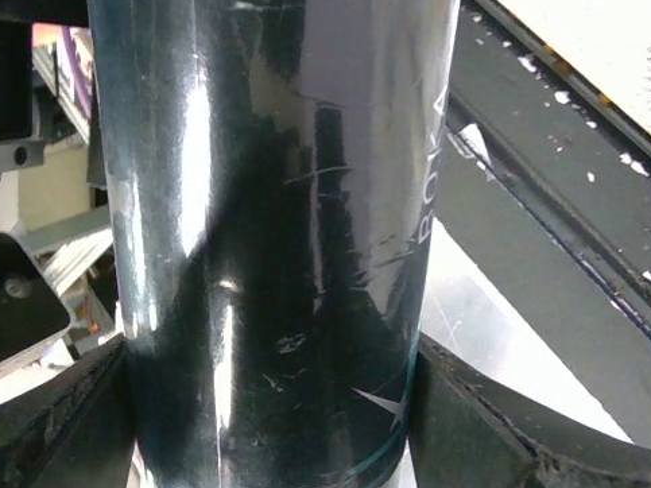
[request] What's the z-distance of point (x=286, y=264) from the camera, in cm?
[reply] Around 8.8 cm.
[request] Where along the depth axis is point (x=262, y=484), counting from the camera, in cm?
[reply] Around 10.0 cm.
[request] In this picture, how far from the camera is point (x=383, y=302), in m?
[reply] Around 0.098 m.
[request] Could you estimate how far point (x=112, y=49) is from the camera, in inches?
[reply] Around 3.3 in.
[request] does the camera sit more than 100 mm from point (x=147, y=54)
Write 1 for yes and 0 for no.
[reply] 0
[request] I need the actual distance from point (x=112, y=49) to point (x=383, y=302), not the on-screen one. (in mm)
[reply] Around 58 mm.
